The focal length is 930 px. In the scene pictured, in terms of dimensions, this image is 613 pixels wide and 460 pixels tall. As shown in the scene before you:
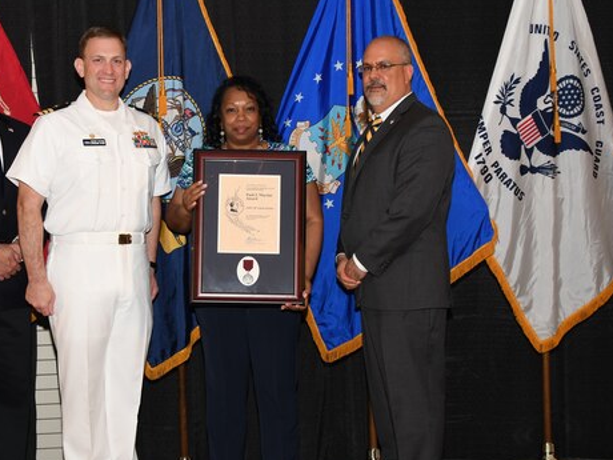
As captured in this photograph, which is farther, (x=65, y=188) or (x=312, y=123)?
(x=312, y=123)

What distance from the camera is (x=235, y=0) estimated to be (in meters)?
4.68

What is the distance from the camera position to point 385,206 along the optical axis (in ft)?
12.1

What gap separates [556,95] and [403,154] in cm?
124

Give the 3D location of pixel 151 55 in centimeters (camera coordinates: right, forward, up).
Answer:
(-73, 435, 82)

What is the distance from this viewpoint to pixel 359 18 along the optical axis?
14.7 ft

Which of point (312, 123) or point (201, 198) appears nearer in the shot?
point (201, 198)

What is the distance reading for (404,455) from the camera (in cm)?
368

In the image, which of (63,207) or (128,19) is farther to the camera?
(128,19)

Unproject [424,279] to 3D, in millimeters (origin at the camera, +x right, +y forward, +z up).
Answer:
(457, 3636, -192)

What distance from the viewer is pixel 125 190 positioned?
3515mm

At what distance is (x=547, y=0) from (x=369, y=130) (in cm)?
134

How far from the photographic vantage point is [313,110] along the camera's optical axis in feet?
14.5

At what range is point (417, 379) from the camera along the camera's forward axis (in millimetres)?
3657

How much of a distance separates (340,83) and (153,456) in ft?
6.81

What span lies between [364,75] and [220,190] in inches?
29.9

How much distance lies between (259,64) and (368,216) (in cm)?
134

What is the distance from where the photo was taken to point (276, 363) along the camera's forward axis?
12.3 feet

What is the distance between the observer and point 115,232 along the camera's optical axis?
137 inches

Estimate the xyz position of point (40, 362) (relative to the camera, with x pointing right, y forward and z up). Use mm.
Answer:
(-1354, 4660, -672)

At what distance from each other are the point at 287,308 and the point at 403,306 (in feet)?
1.53
